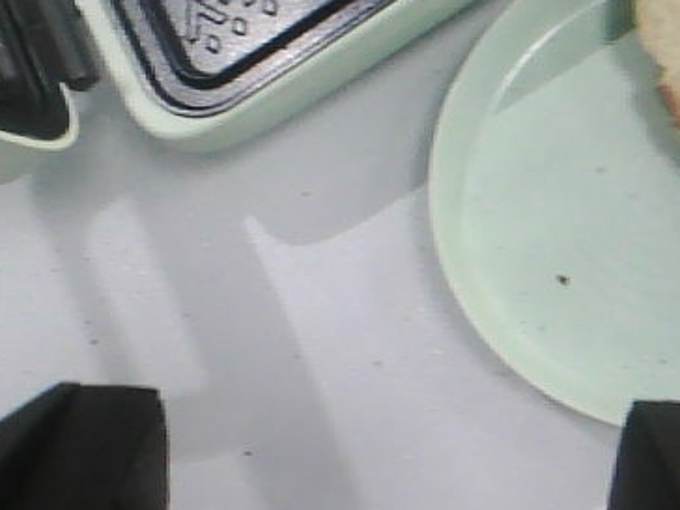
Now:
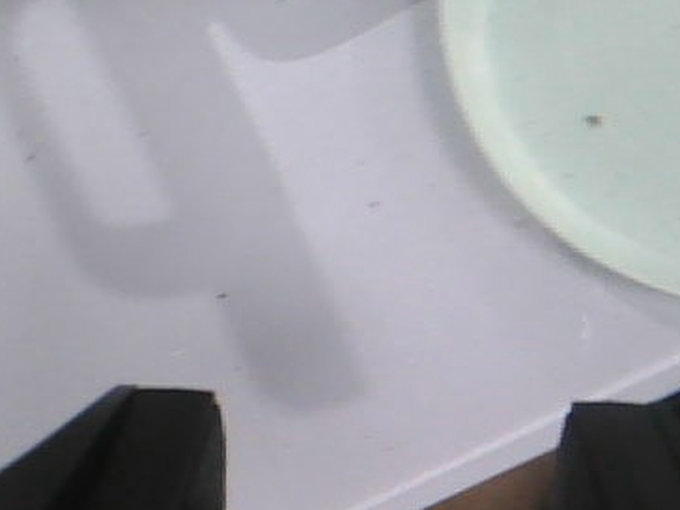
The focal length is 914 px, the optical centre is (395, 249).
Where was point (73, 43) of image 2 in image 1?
[135, 240]
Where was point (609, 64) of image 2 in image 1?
[571, 233]
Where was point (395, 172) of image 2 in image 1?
[398, 332]
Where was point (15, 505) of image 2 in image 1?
on the gripper
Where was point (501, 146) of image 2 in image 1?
[482, 306]
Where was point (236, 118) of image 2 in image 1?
[266, 294]
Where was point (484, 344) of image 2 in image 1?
[482, 481]
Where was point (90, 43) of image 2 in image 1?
[148, 239]
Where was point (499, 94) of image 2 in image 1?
[481, 262]
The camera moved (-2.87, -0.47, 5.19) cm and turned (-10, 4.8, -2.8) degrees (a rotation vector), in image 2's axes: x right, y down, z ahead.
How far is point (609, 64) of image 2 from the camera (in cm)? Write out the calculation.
Same point in image 1: (571, 233)
Lens distortion: small
Corrected for the turn = (571, 233) rotated by (10, -4.8, 2.8) degrees = (499, 79)
Disparity in x = 499 − 609 = -110 px
Pixels from centre = 499 − 395 = 104 px
Depth = (focal length × move right − pixels from centre × move ahead) ÷ disparity = (914 × (-2.87) − 104 × 5.19) ÷ (-110) = (-2623.18 − 539.76) ÷ (-110) = -3162.94 ÷ (-110) = 28.8 cm
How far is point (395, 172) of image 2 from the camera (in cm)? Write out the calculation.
Same point in image 1: (398, 332)
Lens distortion: small
Corrected for the turn = (398, 332) rotated by (10, -4.8, 2.8) degrees = (321, 170)
Disparity in x = 321 − 395 = -74 px
Pixels from centre = 321 − 395 = -74 px
Depth = (focal length × move right − pixels from centre × move ahead) ÷ disparity = (914 × (-2.87) − (-74) × 5.19) ÷ (-74) = (-2623.18 − (-384.06)) ÷ (-74) = -2239.12 ÷ (-74) = 30.3 cm
